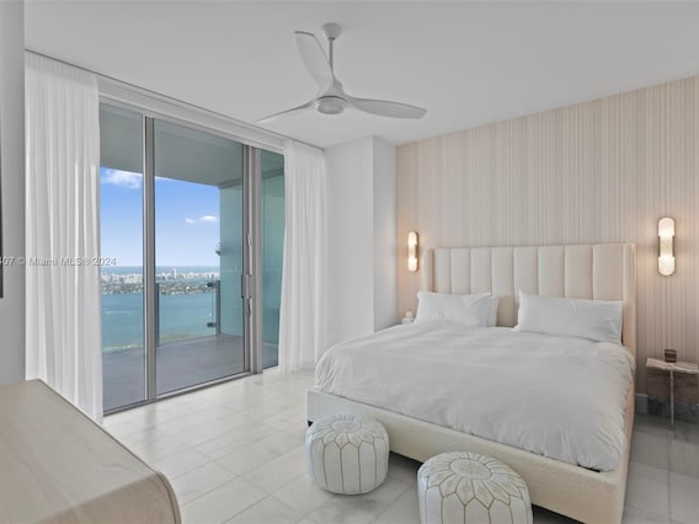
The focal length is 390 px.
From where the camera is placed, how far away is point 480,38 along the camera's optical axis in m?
2.56

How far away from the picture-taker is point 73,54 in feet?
8.91

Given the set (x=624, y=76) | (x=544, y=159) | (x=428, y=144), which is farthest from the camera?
(x=428, y=144)

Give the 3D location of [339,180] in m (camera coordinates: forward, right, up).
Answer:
(4.97, -0.13, 1.05)

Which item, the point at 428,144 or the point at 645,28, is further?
the point at 428,144

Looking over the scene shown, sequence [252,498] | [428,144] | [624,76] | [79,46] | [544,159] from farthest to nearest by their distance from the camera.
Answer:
[428,144]
[544,159]
[624,76]
[79,46]
[252,498]

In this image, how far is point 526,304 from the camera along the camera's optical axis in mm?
3587

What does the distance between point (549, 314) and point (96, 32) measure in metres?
3.96

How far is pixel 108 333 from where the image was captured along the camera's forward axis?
3479mm

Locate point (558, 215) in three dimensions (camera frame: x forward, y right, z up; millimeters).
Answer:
(3793, 2046, 452)

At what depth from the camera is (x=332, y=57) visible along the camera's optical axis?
276cm

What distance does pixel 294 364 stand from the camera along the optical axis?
460 centimetres

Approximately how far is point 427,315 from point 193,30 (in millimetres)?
3195

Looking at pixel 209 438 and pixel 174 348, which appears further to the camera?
pixel 174 348

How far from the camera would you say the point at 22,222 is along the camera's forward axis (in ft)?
3.56

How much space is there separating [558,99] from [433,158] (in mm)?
1455

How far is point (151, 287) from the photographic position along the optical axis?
3580 mm

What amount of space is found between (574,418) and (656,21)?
246 centimetres

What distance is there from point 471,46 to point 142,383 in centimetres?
394

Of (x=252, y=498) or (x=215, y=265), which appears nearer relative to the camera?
(x=252, y=498)

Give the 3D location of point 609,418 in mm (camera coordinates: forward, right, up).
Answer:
(1815, 1223, -737)

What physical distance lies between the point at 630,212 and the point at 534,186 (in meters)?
0.86

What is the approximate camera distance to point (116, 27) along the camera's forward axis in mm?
2431
